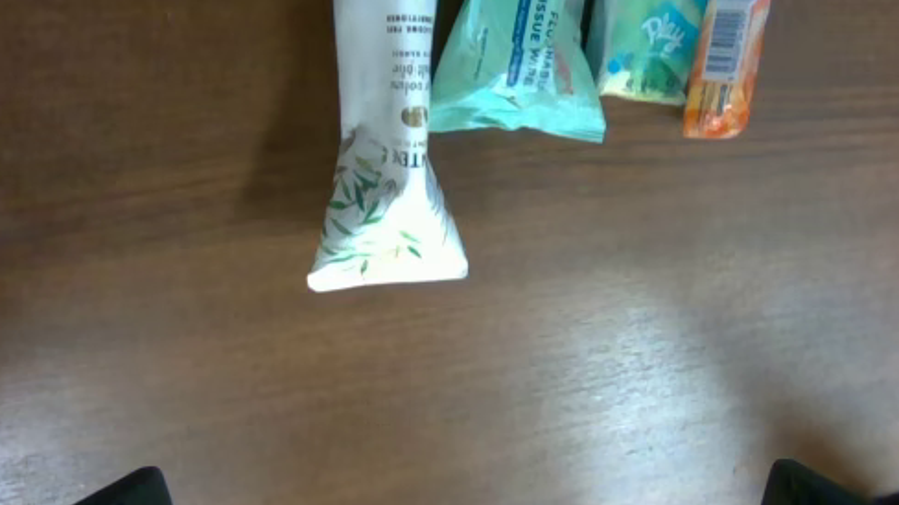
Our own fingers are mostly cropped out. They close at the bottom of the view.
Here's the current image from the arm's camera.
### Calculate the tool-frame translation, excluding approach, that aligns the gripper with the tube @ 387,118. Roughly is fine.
It's 3 centimeters left and 3 centimeters up.

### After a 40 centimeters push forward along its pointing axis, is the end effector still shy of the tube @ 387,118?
no

